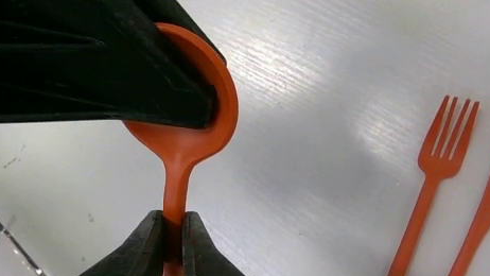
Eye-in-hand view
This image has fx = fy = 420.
If the fork seen at [445, 143]'s image x-coordinate (increasing rightward) were mistakenly reported using the orange spoon seen at [181, 148]'s, would the value be too small or too large?
=> too small
In this photo, which way should my eyes move to go from the orange spoon seen at [181, 148] to the fork seen at [445, 143], right or left?
=> right
Moving straight from the camera at a steady speed, which of the orange spoon seen at [181, 148] or the fork seen at [445, 143] would be reached sooner?
=> the orange spoon
Which would a lidar pulse from the camera bounce back from later: the fork seen at [445, 143] or the orange spoon seen at [181, 148]?
=> the fork
